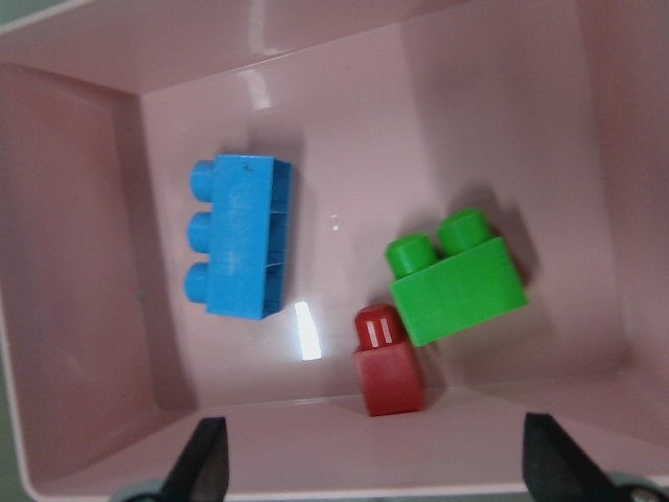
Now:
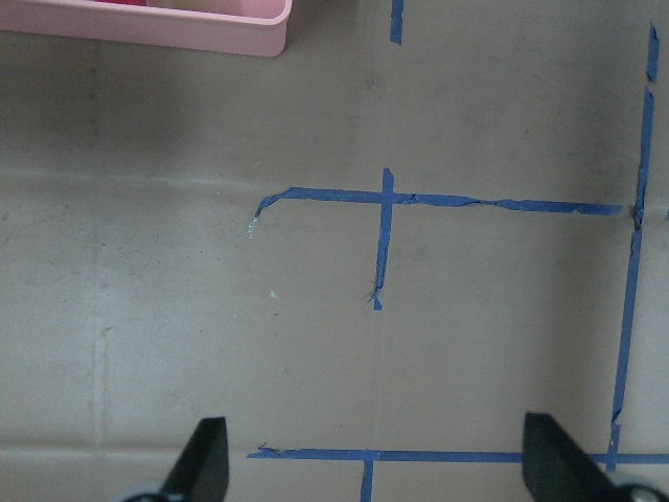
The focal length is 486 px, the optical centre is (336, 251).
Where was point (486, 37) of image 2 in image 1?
out of view
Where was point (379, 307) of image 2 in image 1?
out of view
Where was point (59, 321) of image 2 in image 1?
out of view
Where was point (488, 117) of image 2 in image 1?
out of view
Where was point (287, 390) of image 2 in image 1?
out of view
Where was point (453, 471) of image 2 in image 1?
out of view
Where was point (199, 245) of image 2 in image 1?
out of view
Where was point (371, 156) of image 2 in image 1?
out of view
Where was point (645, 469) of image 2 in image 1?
out of view
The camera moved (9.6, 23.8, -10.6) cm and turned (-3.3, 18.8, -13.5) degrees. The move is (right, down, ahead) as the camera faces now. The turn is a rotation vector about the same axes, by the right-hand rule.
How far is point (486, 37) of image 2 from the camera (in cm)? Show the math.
Same point in image 1: out of view, so can't triangulate
Estimated depth ≈ 42.9 cm
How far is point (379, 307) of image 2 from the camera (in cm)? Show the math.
Same point in image 1: out of view, so can't triangulate
Estimated depth ≈ 44.6 cm
